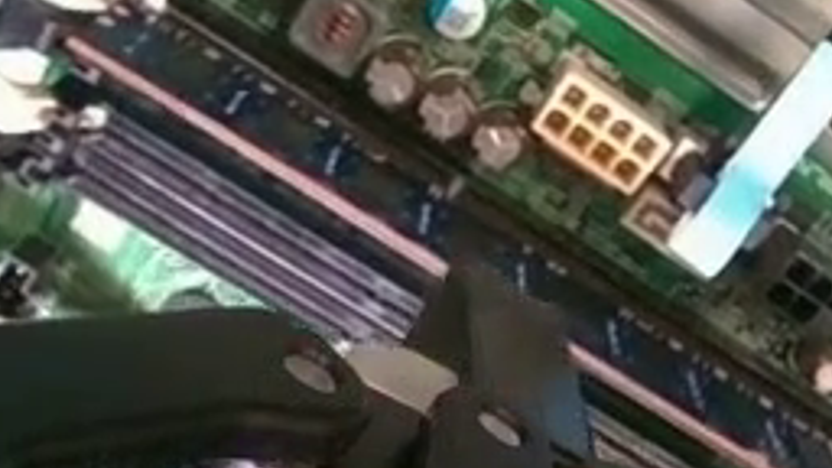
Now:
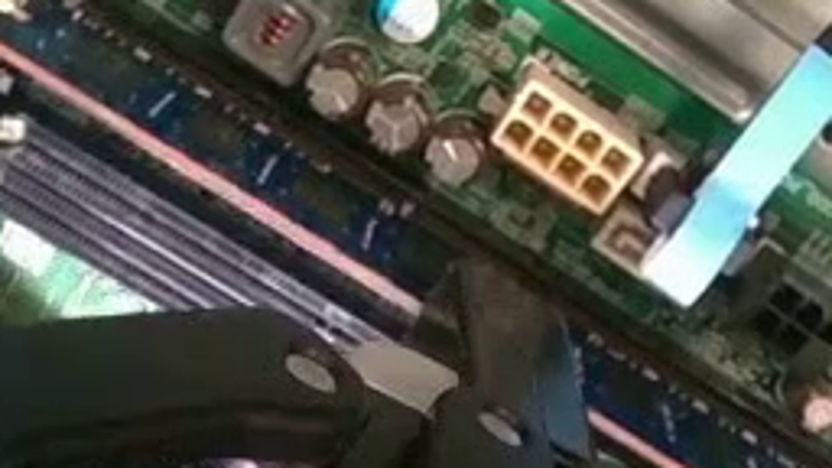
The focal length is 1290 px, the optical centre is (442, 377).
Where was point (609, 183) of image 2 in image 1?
[639, 167]
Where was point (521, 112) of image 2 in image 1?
[560, 102]
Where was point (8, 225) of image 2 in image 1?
[86, 206]
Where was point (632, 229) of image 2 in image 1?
[658, 208]
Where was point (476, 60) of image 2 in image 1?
[516, 55]
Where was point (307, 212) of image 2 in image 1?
[364, 195]
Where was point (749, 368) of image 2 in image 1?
[763, 338]
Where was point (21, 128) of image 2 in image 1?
[102, 117]
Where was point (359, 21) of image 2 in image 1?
[412, 19]
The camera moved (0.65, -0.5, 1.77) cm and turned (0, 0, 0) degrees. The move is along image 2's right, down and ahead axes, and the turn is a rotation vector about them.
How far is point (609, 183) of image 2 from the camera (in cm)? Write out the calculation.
Match in image 1: (639, 167)
Lens distortion: small
Without the rotation = (639, 167) rotated by (0, 0, 0) degrees = (639, 167)
Parallax in x = 639 − 609 = 30 px
Pixels from centre = 639 − 442 = 197 px
Depth = (focal length × move right − pixels from centre × move ahead) ÷ parallax = (1290 × 0.65 − 197 × 1.77) ÷ 30 = (838.5 − 348.69) ÷ 30 = 489.81 ÷ 30 = 16.3 cm
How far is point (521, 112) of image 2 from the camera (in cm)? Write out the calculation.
Match in image 1: (560, 102)
Lens distortion: small
Without the rotation = (560, 102) rotated by (0, 0, 0) degrees = (560, 102)
Parallax in x = 560 − 521 = 39 px
Pixels from centre = 560 − 442 = 118 px
Depth = (focal length × move right − pixels from centre × move ahead) ÷ parallax = (1290 × 0.65 − 118 × 1.77) ÷ 39 = (838.5 − 208.86) ÷ 39 = 629.64 ÷ 39 = 16.1 cm
